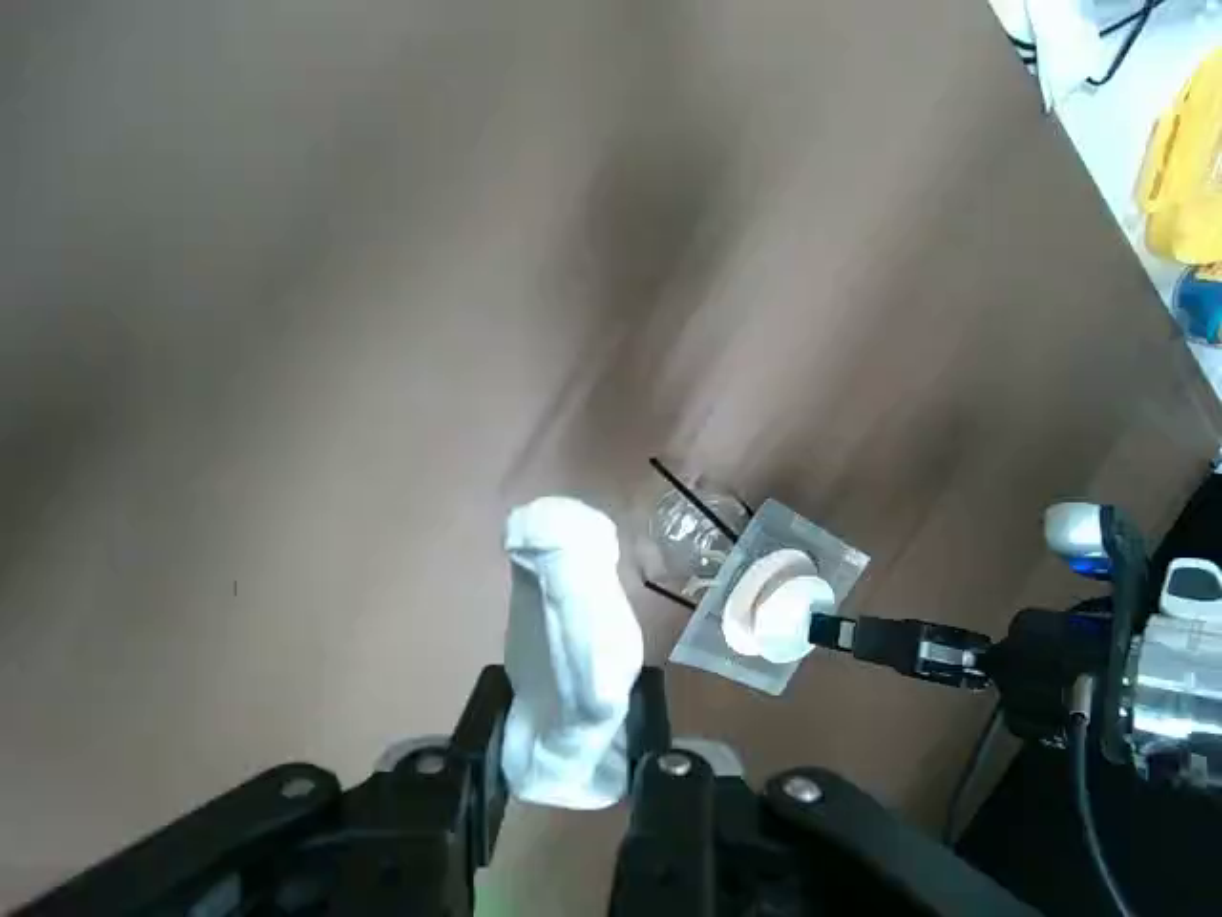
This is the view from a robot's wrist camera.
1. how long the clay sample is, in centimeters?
6.0 centimetres
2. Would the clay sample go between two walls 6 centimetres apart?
Yes
